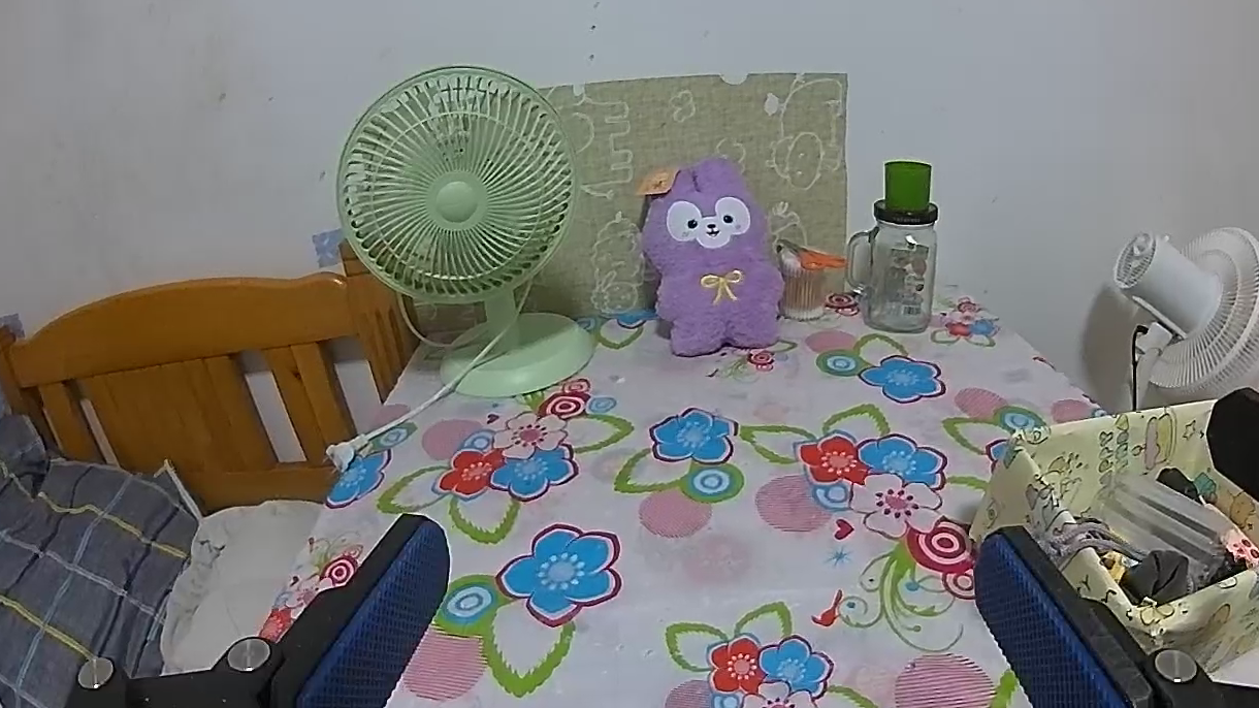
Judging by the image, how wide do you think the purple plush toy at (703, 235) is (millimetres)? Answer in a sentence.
From the image, the width of the purple plush toy at (703, 235) is estimated at 123 mm.
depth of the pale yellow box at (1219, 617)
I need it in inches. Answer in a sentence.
From the lens, the pale yellow box at (1219, 617) is about 8.3 in away.
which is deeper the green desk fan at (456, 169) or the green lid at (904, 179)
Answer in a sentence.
Seen from the camera, of the green desk fan at (456, 169) and the green lid at (904, 179) the further one is the green lid.
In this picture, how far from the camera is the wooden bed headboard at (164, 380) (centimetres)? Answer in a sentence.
The camera is separated from the wooden bed headboard at (164, 380) by 69.3 cm.
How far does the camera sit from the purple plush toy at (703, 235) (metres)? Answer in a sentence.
The estimated depth of the purple plush toy at (703, 235) from the camera is 0.673 m.
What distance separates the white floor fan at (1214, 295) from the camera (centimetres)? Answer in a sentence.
The white floor fan at (1214, 295) is at a depth of 69.5 cm.
